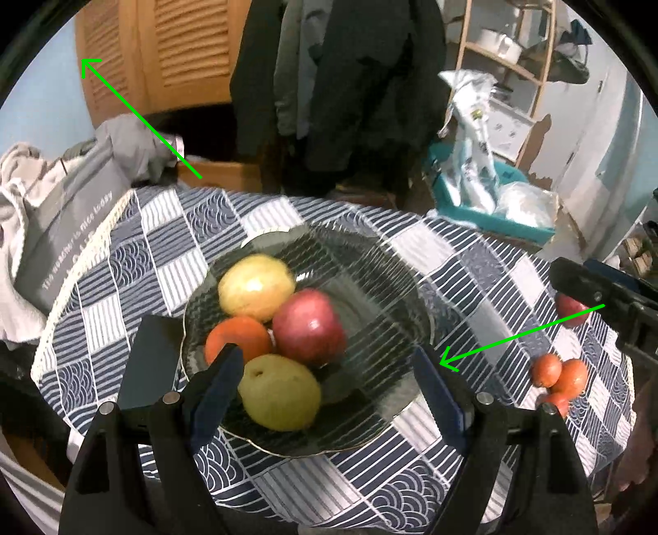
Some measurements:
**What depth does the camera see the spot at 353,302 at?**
293 millimeters

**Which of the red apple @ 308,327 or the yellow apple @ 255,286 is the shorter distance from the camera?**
The red apple

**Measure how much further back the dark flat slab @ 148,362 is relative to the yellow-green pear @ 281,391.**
53 millimeters

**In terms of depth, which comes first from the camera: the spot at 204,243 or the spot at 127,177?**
The spot at 204,243

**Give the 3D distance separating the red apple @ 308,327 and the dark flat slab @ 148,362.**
195 millimeters

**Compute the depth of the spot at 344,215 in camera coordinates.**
350 millimeters

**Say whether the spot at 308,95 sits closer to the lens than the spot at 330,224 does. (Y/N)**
N

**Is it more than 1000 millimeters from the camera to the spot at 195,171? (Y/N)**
N

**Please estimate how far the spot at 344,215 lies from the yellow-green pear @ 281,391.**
256 millimeters

